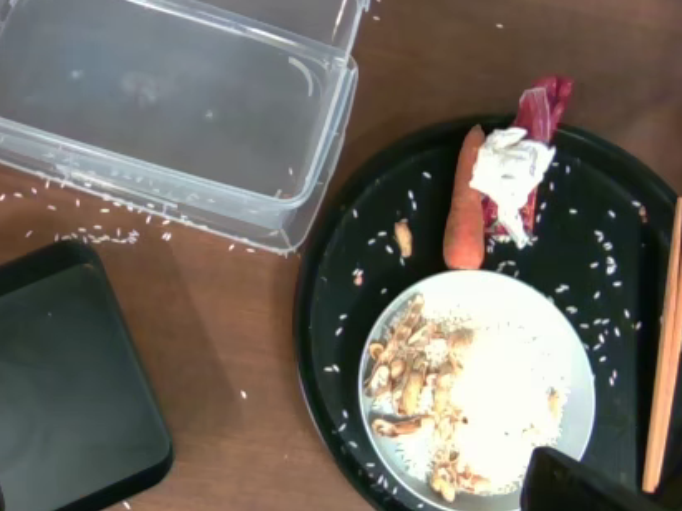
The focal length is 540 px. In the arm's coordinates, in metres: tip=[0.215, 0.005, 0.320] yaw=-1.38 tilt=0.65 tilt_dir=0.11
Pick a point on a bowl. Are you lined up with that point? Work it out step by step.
Bowl: pixel (485, 297)
Where the gripper would land if it went straight down: (240, 412)
Gap right in the image ~ 0.194 m
Gap up in the image ~ 0.091 m
Image right, in the arm's axes = (cos(yaw), sin(yaw)) = (cos(-1.38), sin(-1.38)) = (0.190, -0.982)
Image up, in the arm's axes = (-sin(yaw), cos(yaw)) = (0.982, 0.190)
Move = gap right * image right + gap up * image up = 0.194 * (0.190, -0.982) + 0.091 * (0.982, 0.190) = (0.126, -0.173) m
Goal = tip + move = (0.215, 0.005) + (0.126, -0.173) = (0.341, -0.168) m
Length of the move = sqrt(0.126**2 + (-0.173)**2) = 0.214 m
Lined up (within 0.02 m)? 0.214 >= 0.02, so no
